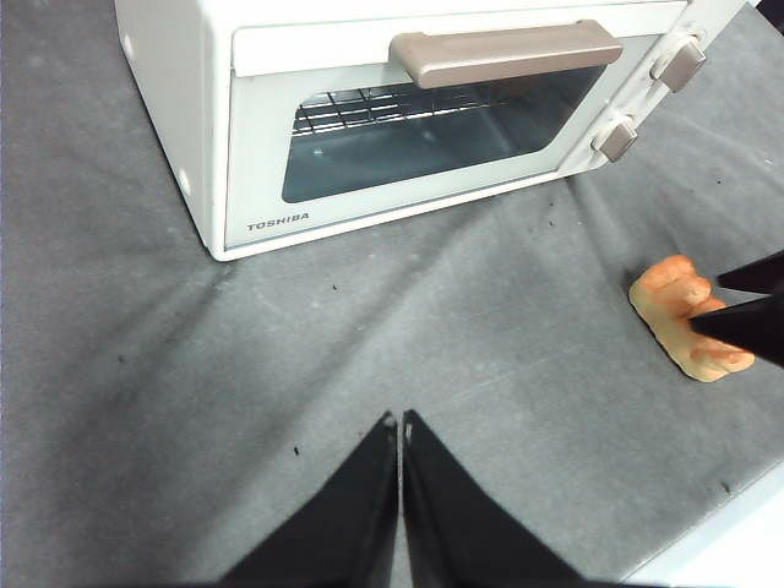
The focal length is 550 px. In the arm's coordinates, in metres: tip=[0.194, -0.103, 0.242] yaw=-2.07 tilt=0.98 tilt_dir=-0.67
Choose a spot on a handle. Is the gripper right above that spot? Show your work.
Handle: pixel (463, 58)
Going straight down, the gripper lands at: (304, 564)
Error right in the picture ≈ 0.036 m
Error up in the picture ≈ 0.184 m
Picture right, in the arm's axes = (cos(yaw), sin(yaw)) = (cos(-2.07), sin(-2.07)) = (-0.479, -0.878)
Picture up, in the arm's axes = (-sin(yaw), cos(yaw)) = (0.878, -0.479)
Move = error right × picture right + error up × picture up = 0.036 × (-0.479, -0.878) + 0.184 × (0.878, -0.479) = (0.144, -0.120) m
New position = tip + move = (0.194, -0.103) + (0.144, -0.120) = (0.338, -0.223) m
Length of the move = √(0.144² + (-0.120)²) = 0.187 m
Lined up (within 0.02 m)? 0.187 ≥ 0.02, so no
